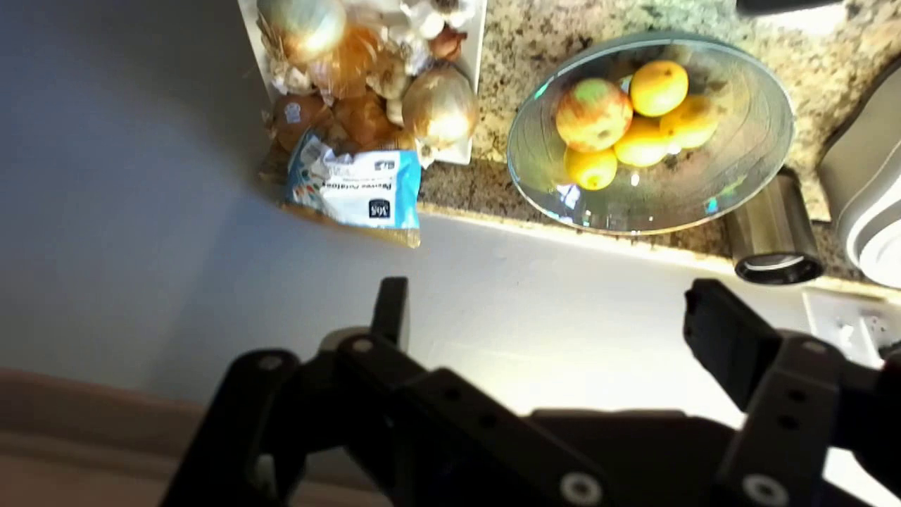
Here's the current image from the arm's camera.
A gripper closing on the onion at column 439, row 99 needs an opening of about 89 millimeters.
